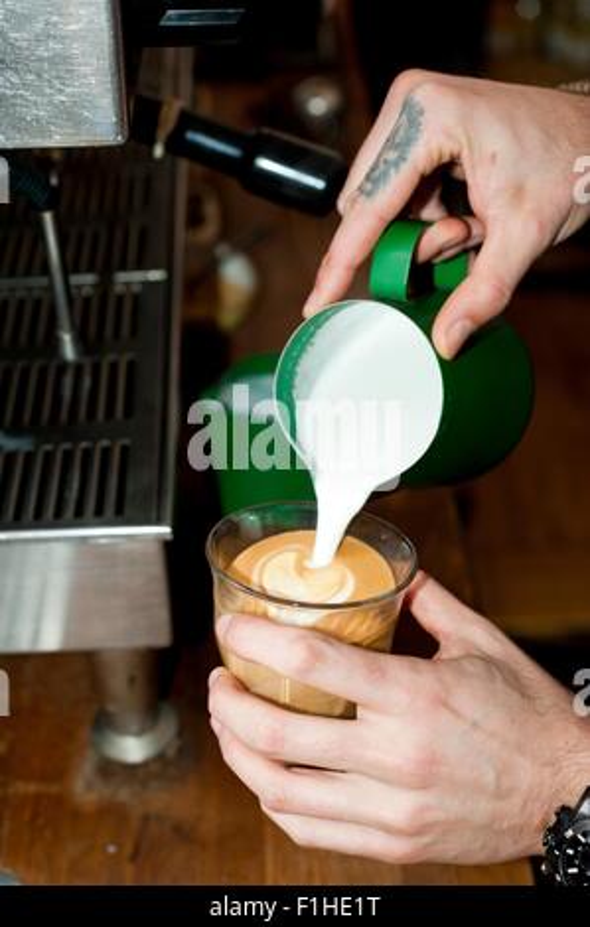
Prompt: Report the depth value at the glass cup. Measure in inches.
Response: About 26.3 inches.

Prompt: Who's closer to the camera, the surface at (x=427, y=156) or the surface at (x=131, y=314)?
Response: The surface at (x=427, y=156).

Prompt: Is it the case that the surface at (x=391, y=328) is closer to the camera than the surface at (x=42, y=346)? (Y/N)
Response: Y.

